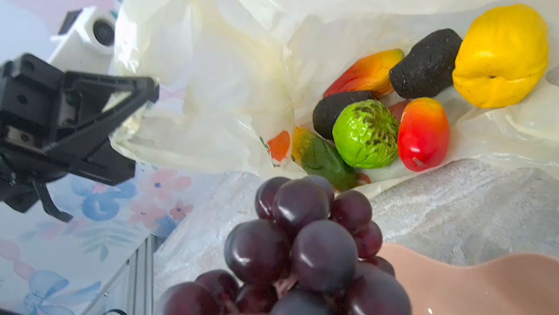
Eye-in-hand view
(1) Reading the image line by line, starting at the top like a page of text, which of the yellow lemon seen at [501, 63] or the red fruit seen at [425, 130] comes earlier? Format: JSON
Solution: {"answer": "the yellow lemon"}
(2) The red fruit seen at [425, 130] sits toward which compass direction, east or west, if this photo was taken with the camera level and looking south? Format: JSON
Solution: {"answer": "west"}
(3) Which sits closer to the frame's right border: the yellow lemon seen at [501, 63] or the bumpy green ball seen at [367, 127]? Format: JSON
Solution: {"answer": "the yellow lemon"}
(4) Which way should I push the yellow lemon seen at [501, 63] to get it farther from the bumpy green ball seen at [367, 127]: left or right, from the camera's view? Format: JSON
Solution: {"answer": "right"}
